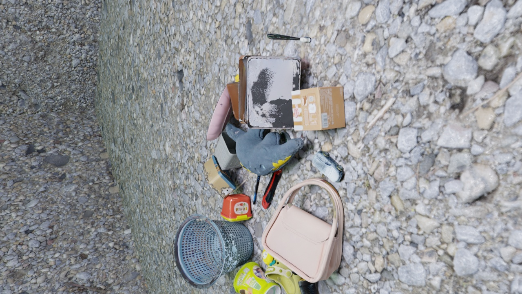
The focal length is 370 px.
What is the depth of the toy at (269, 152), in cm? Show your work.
Edges: (225, 126), (302, 147)
Real span ~ 22.3 cm
Span in pixels = sqrt((302 - 225)**2 + (147 - 126)**2) = 80 px
Depth = focal length * real span / span in pixels = 370 * 22.3 / 80 = 103.1 cm
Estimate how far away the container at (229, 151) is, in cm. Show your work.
Edges: (223, 131), (232, 169)
Real span ~ 12.6 cm
Span in pixels = sqrt((232 - 223)**2 + (169 - 131)**2) = 39 px
Depth = focal length * real span / span in pixels = 370 * 12.6 / 39 = 119.5 cm
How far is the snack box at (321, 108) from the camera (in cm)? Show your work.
Edges: (292, 108), (344, 108)
Real span ~ 11.9 cm
Span in pixels = 344 - 292 = 52 px
Depth = focal length * real span / span in pixels = 370 * 11.9 / 52 = 84.7 cm
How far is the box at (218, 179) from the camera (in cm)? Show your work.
Edges: (205, 162), (229, 193)
Real span ~ 13.4 cm
Span in pixels = sqrt((229 - 205)**2 + (193 - 162)**2) = 39 px
Depth = focal length * real span / span in pixels = 370 * 13.4 / 39 = 127.1 cm
